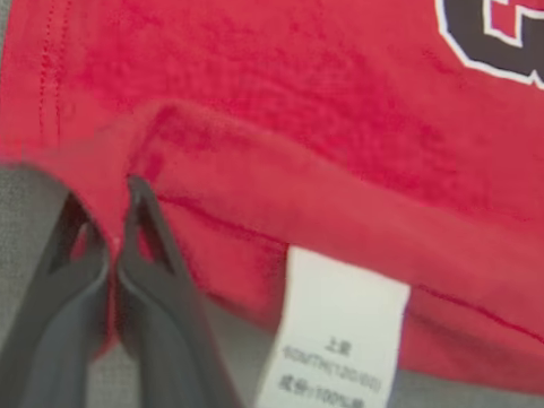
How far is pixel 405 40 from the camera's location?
0.695 feet

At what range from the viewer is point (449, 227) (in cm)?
20.5

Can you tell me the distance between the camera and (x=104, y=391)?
15.4cm

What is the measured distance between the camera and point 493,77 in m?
0.23

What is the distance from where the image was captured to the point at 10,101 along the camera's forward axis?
0.15 meters

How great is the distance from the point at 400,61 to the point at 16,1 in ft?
0.43

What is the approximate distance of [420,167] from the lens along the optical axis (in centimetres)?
21.1

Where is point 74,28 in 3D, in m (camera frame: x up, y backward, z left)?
(0.054, -0.158, 0.058)

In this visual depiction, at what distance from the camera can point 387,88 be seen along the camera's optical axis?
20.7cm

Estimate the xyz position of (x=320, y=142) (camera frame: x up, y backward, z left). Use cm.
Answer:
(2.0, -19.2, -1.5)

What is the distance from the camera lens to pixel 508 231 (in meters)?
0.22

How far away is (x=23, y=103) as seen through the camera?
148 mm

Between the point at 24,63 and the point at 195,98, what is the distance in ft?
0.18

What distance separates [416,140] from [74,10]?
124 mm

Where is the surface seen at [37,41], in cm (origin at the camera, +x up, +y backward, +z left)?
(4.9, -15.1, 6.7)
